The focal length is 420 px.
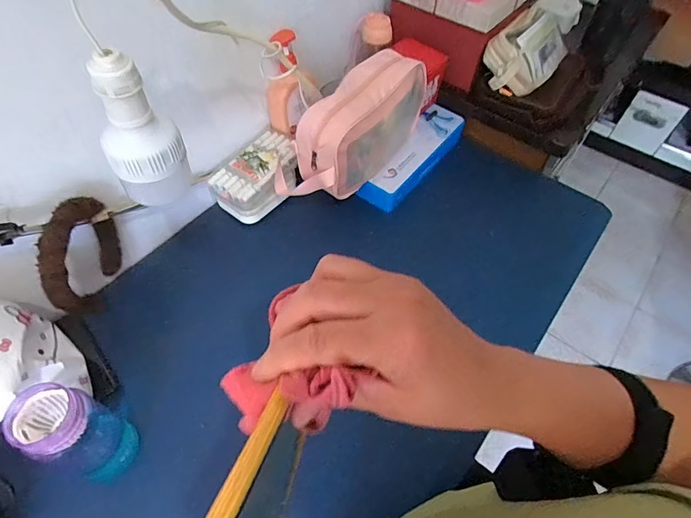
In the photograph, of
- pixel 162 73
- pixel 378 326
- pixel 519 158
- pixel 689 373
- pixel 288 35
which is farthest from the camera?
pixel 689 373

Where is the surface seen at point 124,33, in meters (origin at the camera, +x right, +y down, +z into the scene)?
(-0.288, -0.293, 0.550)

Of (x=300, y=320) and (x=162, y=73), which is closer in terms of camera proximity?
(x=300, y=320)

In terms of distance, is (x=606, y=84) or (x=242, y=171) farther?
(x=606, y=84)

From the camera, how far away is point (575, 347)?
74.46 inches

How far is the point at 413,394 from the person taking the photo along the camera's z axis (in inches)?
7.98

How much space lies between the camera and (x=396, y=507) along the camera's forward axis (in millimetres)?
476

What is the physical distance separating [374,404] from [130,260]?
64.8 cm

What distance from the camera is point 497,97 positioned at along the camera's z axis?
87.7 centimetres

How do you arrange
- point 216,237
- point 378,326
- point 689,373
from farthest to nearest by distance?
1. point 689,373
2. point 216,237
3. point 378,326

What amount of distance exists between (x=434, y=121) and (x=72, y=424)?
32.40 inches

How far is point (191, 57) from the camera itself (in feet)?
2.056

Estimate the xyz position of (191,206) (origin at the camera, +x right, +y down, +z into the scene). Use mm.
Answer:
(-291, -99, 798)

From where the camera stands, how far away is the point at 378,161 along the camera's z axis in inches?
30.72

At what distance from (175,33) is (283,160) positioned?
26.3 cm

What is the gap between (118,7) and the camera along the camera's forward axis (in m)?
0.530

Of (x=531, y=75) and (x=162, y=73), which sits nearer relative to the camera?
(x=162, y=73)

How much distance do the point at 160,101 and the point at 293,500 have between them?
584mm

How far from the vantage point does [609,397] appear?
25.1 centimetres

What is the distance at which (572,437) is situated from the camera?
0.244 m

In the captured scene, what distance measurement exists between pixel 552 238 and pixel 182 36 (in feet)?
2.640

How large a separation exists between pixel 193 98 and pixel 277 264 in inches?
14.01

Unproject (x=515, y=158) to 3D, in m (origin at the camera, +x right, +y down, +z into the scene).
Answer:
(0.384, -0.228, 0.952)
